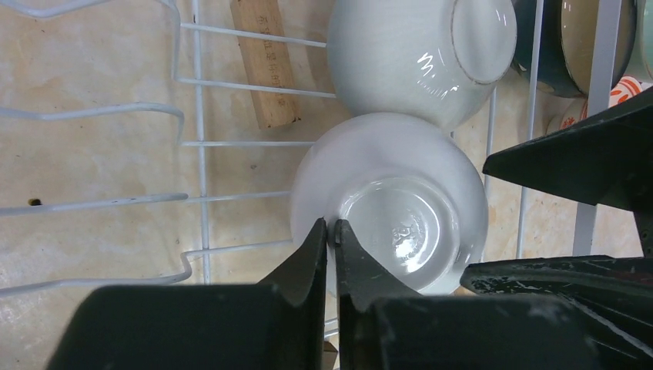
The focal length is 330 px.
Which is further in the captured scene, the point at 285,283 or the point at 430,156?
the point at 430,156

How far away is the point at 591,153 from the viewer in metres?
0.164

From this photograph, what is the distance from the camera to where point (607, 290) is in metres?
0.106

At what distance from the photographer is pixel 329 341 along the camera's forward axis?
0.103 metres

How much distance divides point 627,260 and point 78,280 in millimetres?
240

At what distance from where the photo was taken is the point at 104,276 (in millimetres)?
182

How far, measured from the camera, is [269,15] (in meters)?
0.194

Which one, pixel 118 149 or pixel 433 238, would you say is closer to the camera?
pixel 433 238

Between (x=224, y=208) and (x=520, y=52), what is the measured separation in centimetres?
27.2

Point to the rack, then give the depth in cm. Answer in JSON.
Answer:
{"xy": [199, 116], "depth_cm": 19.5}

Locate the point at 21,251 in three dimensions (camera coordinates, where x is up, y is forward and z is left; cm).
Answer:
(-3.3, 16.4, 15.5)

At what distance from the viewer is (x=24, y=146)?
16.0 cm

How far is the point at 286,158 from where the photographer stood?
0.225 m

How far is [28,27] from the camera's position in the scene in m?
0.156

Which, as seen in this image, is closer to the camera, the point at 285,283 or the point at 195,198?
the point at 285,283

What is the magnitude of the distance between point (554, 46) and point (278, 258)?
0.260 m

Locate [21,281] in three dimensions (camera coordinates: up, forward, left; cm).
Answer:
(-4.9, 16.6, 15.6)

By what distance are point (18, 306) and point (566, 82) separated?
1.270ft
